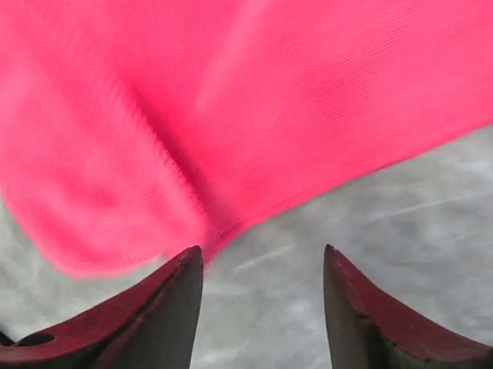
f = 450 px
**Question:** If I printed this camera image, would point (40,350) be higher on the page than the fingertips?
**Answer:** No

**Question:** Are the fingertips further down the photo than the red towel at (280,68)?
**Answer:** Yes

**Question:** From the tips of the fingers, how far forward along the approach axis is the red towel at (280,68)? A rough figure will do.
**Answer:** Approximately 8 cm

